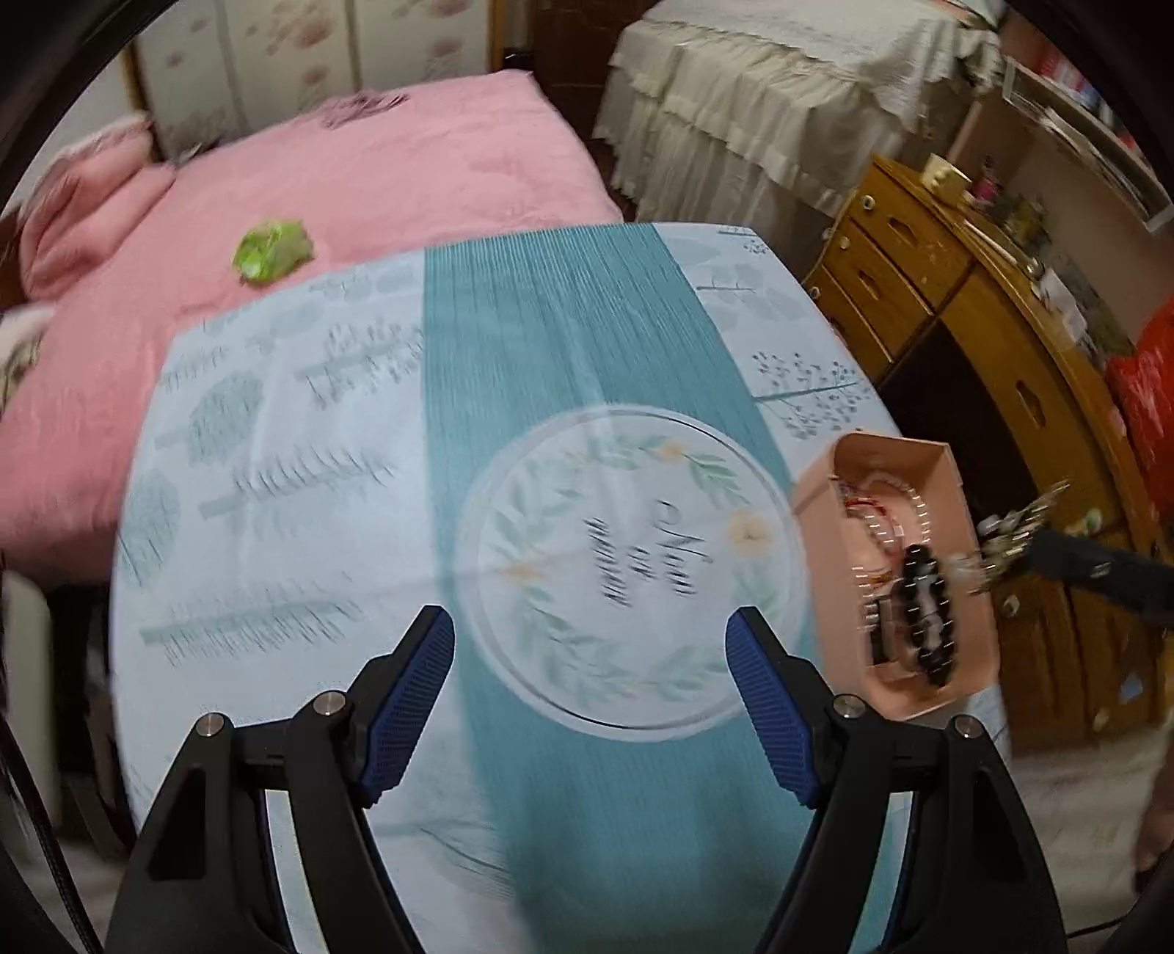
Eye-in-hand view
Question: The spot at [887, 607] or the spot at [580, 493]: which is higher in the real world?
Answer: the spot at [887, 607]

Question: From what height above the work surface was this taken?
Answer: approx. 23.6 centimeters

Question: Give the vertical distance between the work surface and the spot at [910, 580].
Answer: approx. 2.8 centimeters

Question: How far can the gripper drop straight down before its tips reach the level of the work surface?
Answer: approx. 10.4 centimeters

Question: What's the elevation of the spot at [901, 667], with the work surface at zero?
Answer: approx. 2.0 centimeters

